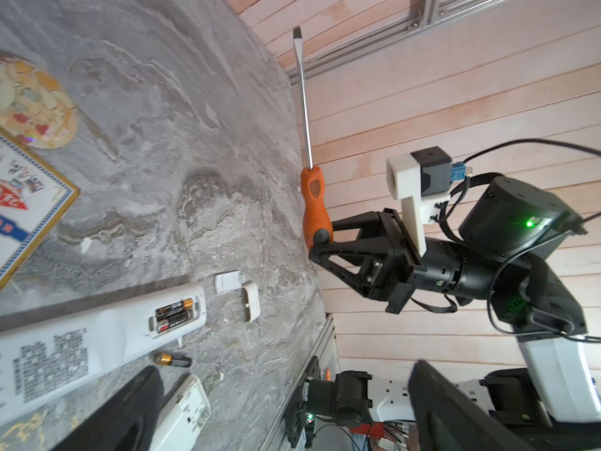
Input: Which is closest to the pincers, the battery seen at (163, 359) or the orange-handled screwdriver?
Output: orange-handled screwdriver
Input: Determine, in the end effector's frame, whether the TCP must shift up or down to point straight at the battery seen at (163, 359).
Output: down
